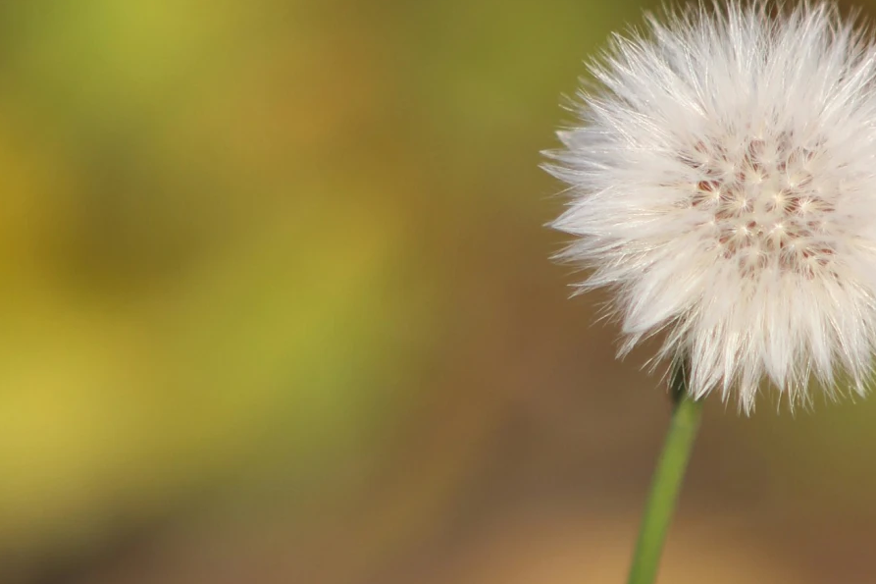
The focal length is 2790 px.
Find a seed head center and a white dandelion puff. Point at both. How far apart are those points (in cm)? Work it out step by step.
Seed head center: pixel (765, 204), depth ≈ 17.4 cm
White dandelion puff: pixel (769, 197), depth ≈ 17.4 cm
Gap across the image ≈ 0.1 cm
Depth gap = 17.4 − 17.4 = 0.0 cm
Total distance = √(gap across the image² + depth gap²) = √(0.1² + 0.0²) = 0.1 cm
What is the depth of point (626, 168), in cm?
17.3
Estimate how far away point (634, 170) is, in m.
0.17
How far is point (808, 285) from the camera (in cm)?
17.0
